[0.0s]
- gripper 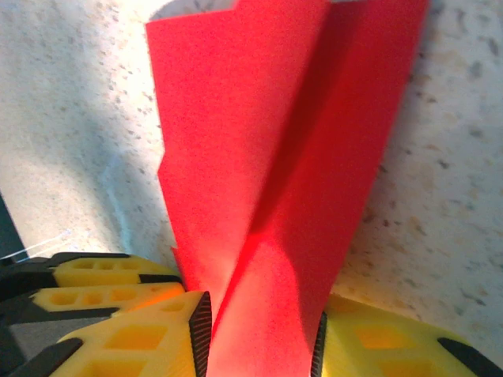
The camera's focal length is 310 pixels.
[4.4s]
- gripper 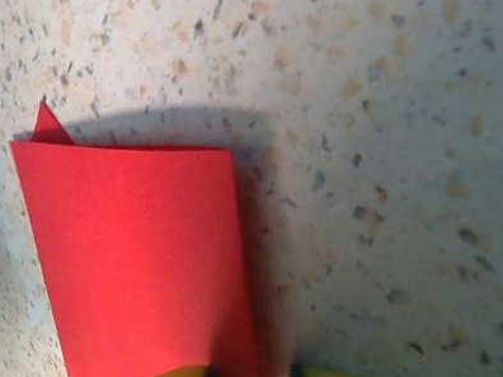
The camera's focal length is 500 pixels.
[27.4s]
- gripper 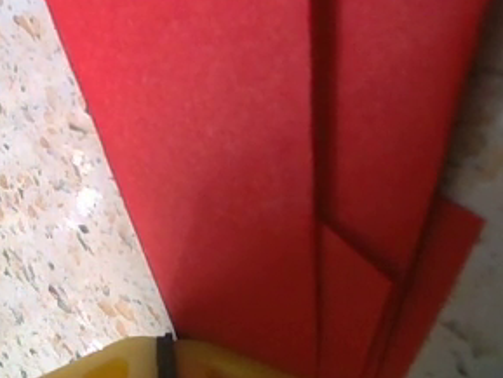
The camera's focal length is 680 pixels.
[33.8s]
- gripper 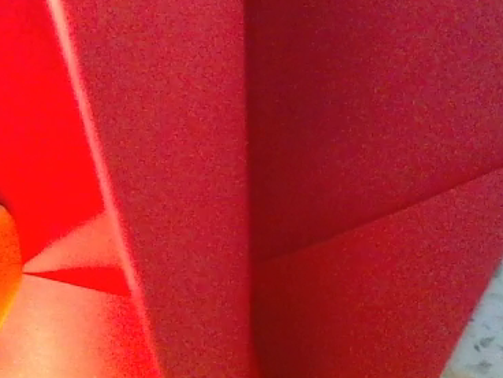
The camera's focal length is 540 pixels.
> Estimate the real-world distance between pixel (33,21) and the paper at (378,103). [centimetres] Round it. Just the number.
5
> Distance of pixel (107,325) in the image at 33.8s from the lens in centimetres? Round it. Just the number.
9
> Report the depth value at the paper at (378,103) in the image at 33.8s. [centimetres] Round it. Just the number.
7
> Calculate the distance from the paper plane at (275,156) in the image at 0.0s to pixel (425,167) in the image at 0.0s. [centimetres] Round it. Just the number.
4
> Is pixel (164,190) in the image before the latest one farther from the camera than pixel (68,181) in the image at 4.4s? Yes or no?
No.
